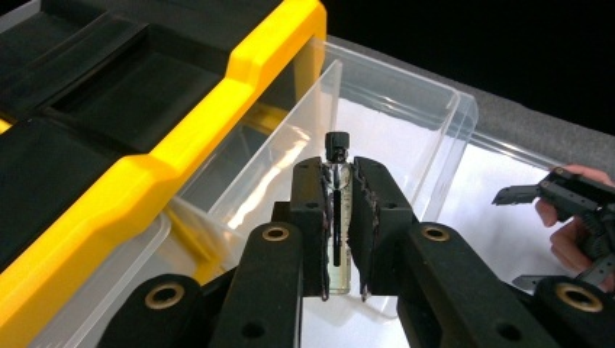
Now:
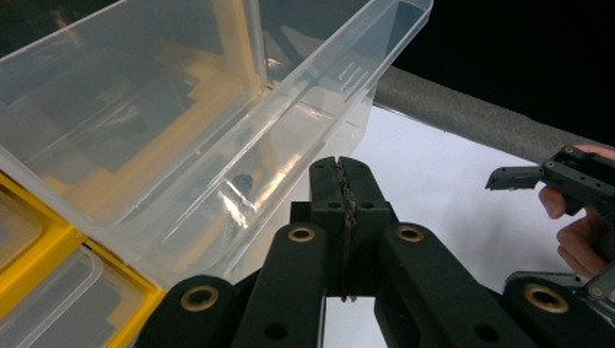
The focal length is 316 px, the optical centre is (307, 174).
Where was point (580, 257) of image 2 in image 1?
[569, 258]
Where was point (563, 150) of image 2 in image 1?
[554, 171]
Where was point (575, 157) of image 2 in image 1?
[564, 177]
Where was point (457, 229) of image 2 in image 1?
[466, 230]
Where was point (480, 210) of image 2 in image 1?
[485, 213]
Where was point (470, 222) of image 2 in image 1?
[476, 224]
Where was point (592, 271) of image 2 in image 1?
[580, 268]
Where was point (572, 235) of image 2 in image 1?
[562, 238]
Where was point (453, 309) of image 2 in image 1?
on the gripper
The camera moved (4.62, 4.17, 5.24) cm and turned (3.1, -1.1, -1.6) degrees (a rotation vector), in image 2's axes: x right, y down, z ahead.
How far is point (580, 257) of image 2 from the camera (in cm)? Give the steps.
Match in image 1: (569, 258)
Lens distortion: small
With the camera's turn undone = (569, 258) rotated by (-3.1, 1.1, 1.6) degrees = (581, 286)
Shift in y = 286 − 257 = 29 px
Pixels from centre = 286 − 174 = 112 px
Depth = (focal length × move down − pixels from centre × move ahead) / shift = (316 × 4.17 − 112 × 5.24) / 29 = (1317.72 − 586.88) / 29 = 730.84 / 29 = 25.2 cm
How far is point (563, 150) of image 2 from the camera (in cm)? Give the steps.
Match in image 1: (554, 171)
Lens distortion: small
With the camera's turn undone = (554, 171) rotated by (-3.1, 1.1, 1.6) degrees = (564, 195)
Shift in y = 195 − 150 = 45 px
Pixels from centre = 195 − 174 = 21 px
Depth = (focal length × move down − pixels from centre × move ahead) / shift = (316 × 4.17 − 21 × 5.24) / 45 = (1317.72 − 110.04) / 45 = 1207.68 / 45 = 26.8 cm
